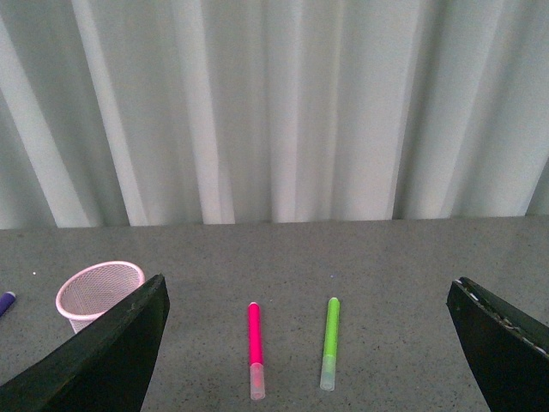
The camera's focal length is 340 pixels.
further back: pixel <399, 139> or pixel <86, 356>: pixel <399, 139>
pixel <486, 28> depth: 50.1 cm
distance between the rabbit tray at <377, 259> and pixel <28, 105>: not in the image
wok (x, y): not in view
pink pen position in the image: <255, 339>
